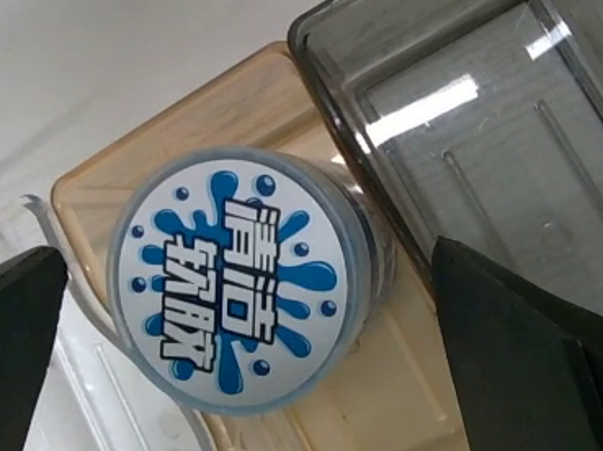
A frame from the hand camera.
Query: Looking at the image, how far left or right of the fingertips is the roll seen at (234, 301)?
Result: 0.3 centimetres left
